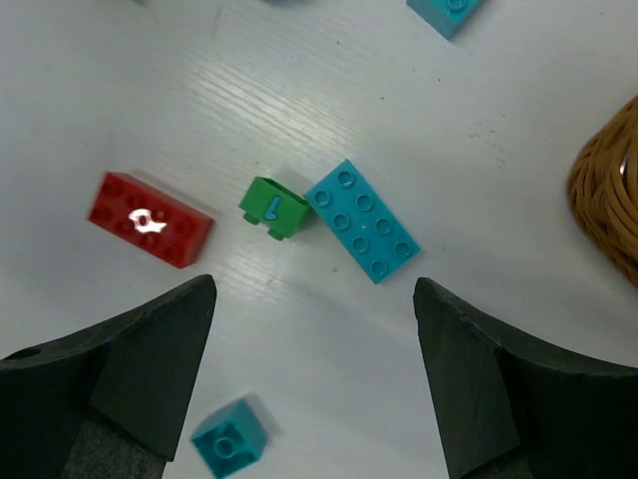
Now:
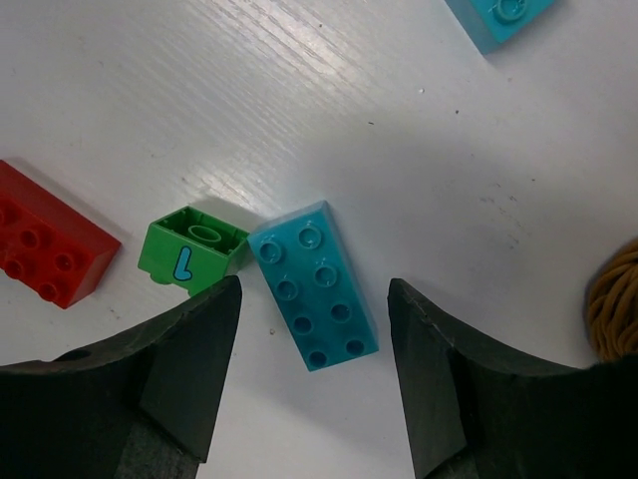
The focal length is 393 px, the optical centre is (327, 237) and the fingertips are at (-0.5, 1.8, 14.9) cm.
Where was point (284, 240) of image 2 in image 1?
[329, 187]
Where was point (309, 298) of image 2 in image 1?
[361, 222]
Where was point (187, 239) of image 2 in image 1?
[279, 190]
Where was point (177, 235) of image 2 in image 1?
[272, 186]
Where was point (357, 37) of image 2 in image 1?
[363, 44]
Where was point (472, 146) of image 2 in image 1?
[455, 100]
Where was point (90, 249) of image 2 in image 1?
[197, 218]
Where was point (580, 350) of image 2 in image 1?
[573, 234]
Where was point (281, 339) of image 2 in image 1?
[344, 272]
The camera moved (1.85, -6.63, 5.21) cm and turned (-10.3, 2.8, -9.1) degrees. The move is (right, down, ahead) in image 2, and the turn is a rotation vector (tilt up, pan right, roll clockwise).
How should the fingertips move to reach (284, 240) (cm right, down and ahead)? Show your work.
Match in image 1: (329, 187)
Lens distortion: small
Corrected for the turn = (329, 187) rotated by (10.3, -2.8, 9.1) degrees = (323, 112)
Shift in y = 112 - 240 = -128 px
Pixels from centre = 112 - 237 = -125 px
Depth = (focal length · move down - pixels from centre · move ahead) / shift = (393 · (-6.63) - (-125) · 5.21) / (-128) = (-2605.59 - (-651.25)) / (-128) = -1954.34 / (-128) = 15.3 cm
Right of the camera = (x - centre x) · depth / focal length = (284 - 327) · 15.3 / 393 = -1.7 cm
Down from the camera = (y - centre y) · depth / focal length = (240 - 237) · 15.3 / 393 = 0.1 cm
Offset = (right, down, depth) - fingertips = (-1.7, 0.1, 15.3) - (-0.5, 1.8, 14.9) = (-1.2, -1.7, 0.4) cm
Would closing now pinch that exact spot? no
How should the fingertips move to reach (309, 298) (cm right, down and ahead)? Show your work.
Match in image 1: (361, 222)
Lens distortion: small
Corrected for the turn = (361, 222) rotated by (10.3, -2.8, 9.1) degrees = (350, 155)
Shift in y = 155 - 298 = -143 px
Pixels from centre = 155 - 237 = -82 px
Depth = (focal length · move down - pixels from centre · move ahead) / shift = (393 · (-6.63) - (-82) · 5.21) / (-143) = (-2605.59 - (-427.22)) / (-143) = -2178.37 / (-143) = 15.2 cm
Right of the camera = (x - centre x) · depth / focal length = (309 - 327) · 15.2 / 393 = -0.7 cm
Down from the camera = (y - centre y) · depth / focal length = (298 - 237) · 15.2 / 393 = 2.4 cm
Offset = (right, down, depth) - fingertips = (-0.7, 2.4, 15.2) - (-0.5, 1.8, 14.9) = (-0.2, 0.6, 0.3) cm
Would closing now pinch that exact spot? yes
